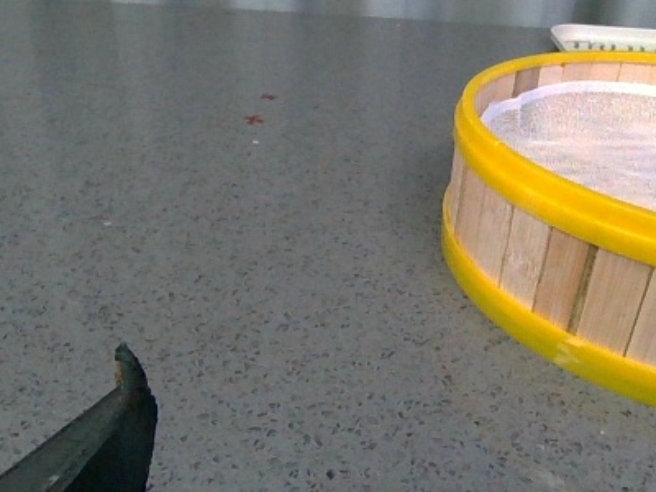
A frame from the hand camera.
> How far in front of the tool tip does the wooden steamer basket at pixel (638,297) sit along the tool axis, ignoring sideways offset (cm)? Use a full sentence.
The approach depth from the fingertips to the wooden steamer basket at pixel (638,297) is about 9.6 cm.
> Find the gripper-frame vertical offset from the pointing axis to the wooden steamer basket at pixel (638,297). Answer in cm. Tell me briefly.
Move 4.4 cm down.
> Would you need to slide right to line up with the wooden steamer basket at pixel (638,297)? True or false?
true
